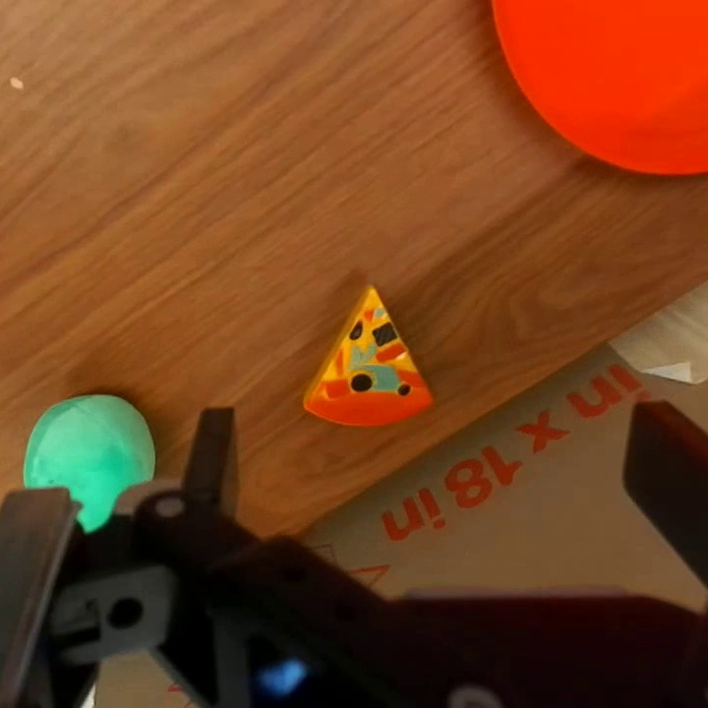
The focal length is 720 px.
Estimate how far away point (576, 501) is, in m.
0.331
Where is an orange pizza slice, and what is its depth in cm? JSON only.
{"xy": [369, 389], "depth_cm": 35.6}
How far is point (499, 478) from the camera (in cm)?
36.1
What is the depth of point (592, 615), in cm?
9.3
